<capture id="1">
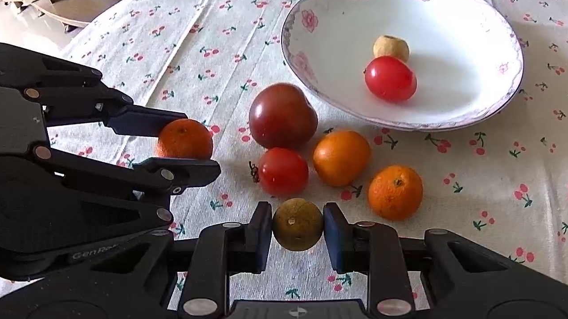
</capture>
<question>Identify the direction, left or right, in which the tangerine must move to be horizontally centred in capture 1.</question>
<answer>right</answer>
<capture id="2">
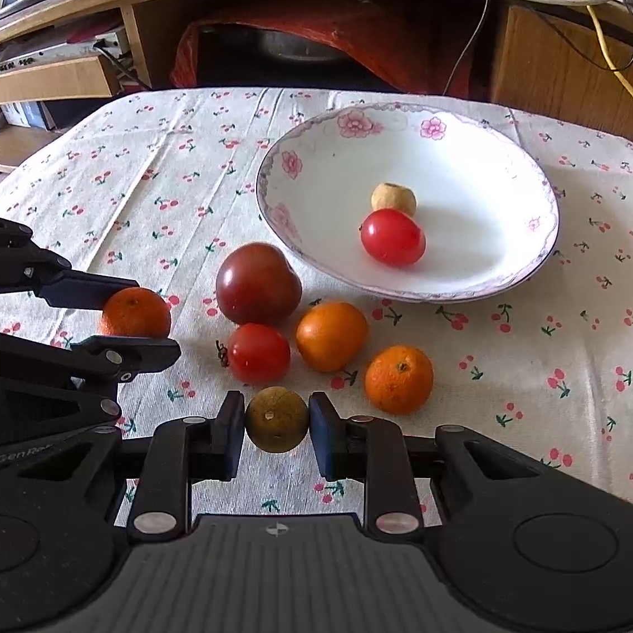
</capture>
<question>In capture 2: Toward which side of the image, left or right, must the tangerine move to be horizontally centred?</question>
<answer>right</answer>
